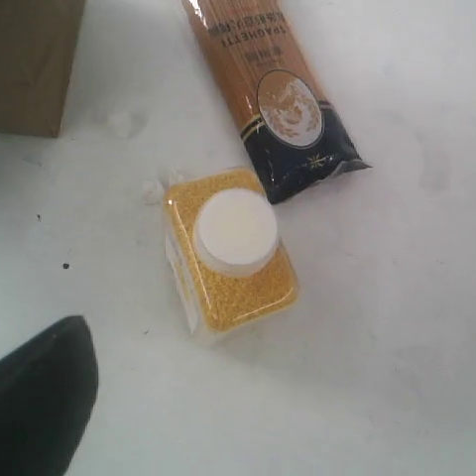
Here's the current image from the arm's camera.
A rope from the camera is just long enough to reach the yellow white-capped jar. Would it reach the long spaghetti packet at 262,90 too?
No
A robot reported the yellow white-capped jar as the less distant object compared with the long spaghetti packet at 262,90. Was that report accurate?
Yes
